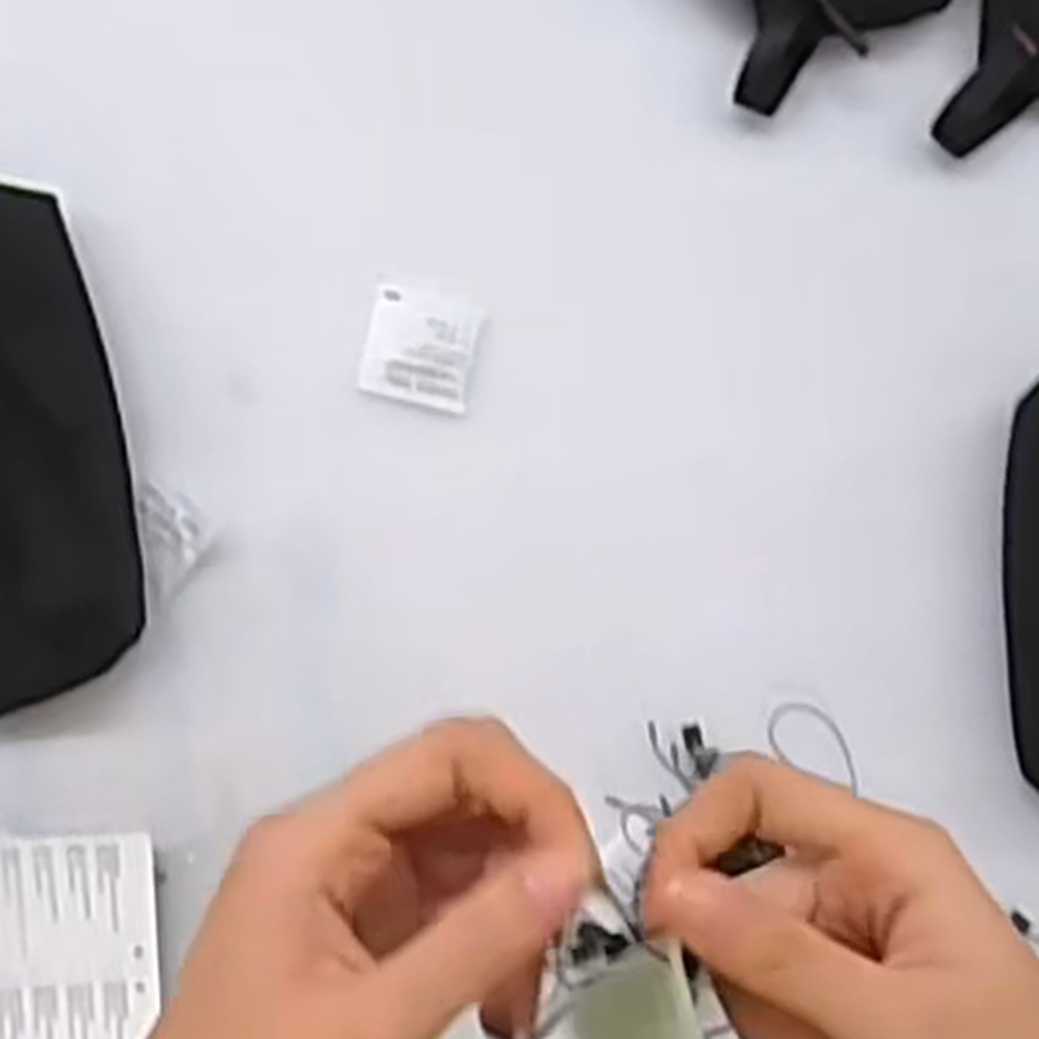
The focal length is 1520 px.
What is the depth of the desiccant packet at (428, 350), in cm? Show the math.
Opposite edges: (432, 291), (408, 408)
Actual size ~ 4.4 cm
Apparent size = sqrt((432 - 408)**2 + (408 - 291)**2) = 119 px
Distance from the camera = focal length * actual size / apparent size = 1520 * 4.4 / 119 = 56.2 cm
